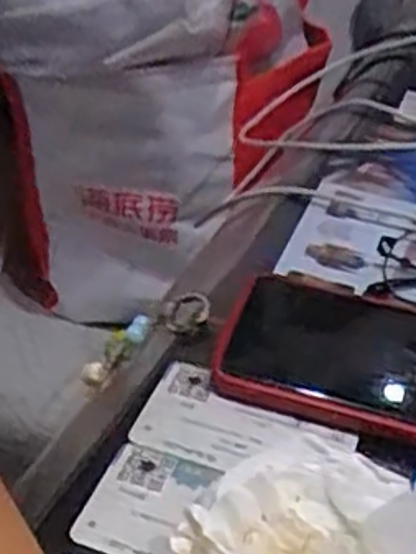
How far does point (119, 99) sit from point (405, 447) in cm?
44.3

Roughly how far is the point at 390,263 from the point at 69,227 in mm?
434

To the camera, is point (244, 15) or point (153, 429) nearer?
point (153, 429)

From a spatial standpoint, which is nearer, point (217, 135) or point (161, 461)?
point (161, 461)

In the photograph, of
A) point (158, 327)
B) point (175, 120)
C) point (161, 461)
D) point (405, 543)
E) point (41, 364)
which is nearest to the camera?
point (405, 543)

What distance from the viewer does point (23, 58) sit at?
0.748 meters

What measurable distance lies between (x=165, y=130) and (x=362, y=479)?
1.536 feet

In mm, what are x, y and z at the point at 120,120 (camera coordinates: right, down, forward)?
(-70, -123, 755)

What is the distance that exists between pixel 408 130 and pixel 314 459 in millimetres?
340

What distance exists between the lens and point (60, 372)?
0.916 metres

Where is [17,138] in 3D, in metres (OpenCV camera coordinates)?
(-0.165, -0.118, 0.809)

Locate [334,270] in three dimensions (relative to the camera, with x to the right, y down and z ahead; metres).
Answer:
(0.066, -0.003, 0.490)

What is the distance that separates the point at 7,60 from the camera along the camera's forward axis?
757 millimetres

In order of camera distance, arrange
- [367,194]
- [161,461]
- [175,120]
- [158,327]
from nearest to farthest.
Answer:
[161,461] → [158,327] → [367,194] → [175,120]

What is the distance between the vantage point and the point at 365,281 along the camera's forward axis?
476 millimetres

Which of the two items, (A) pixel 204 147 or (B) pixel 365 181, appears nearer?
(B) pixel 365 181

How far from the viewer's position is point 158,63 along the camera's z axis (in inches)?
28.14

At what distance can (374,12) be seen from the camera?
124.1 cm

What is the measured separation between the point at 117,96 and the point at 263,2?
0.492ft

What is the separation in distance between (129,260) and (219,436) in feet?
1.585

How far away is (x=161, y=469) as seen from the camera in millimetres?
357

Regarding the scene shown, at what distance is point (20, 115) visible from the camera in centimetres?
79.2

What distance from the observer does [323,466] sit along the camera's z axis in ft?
1.142
